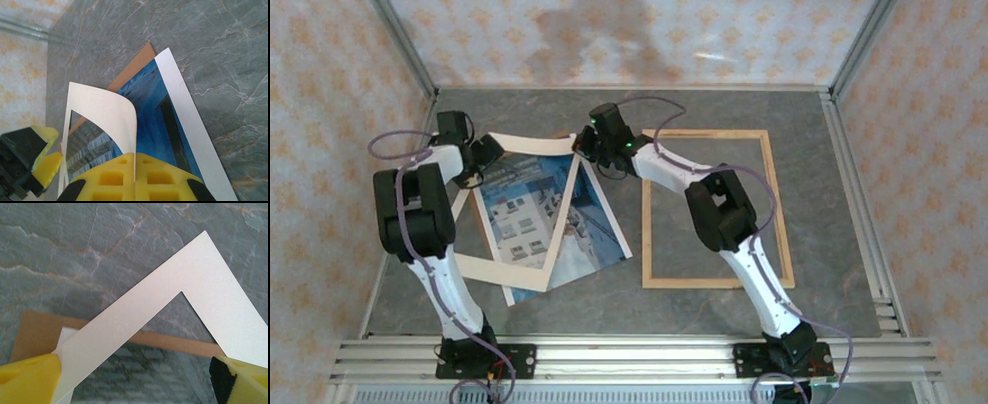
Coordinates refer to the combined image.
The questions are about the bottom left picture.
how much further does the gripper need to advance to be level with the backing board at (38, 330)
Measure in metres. Roughly 0.007 metres
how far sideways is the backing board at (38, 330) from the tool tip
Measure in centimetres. Left by 5.5 centimetres
